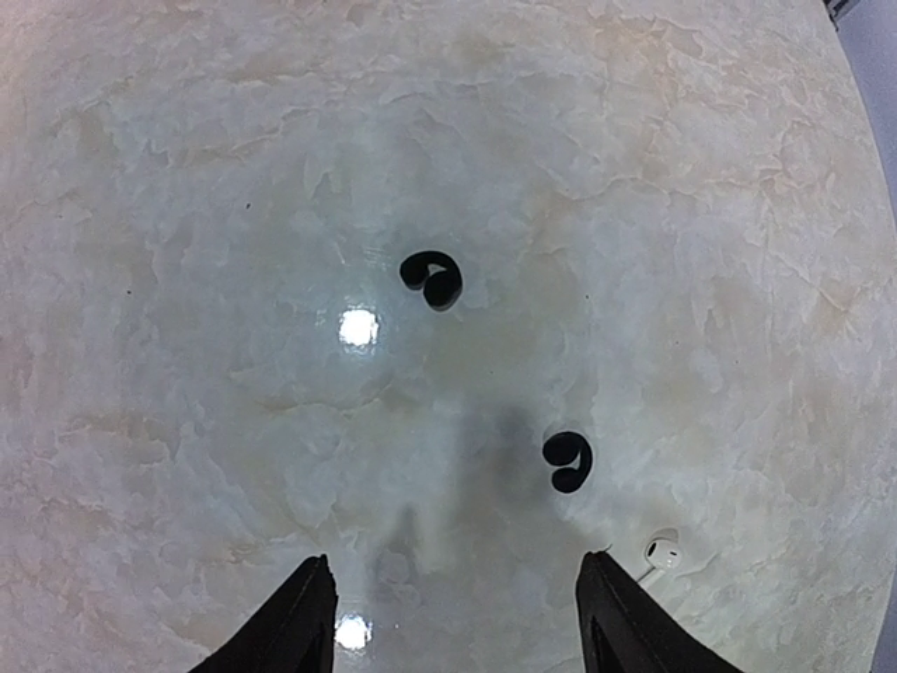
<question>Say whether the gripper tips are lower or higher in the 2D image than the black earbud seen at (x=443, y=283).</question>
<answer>lower</answer>
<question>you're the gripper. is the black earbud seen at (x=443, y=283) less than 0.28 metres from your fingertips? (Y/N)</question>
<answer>Y</answer>
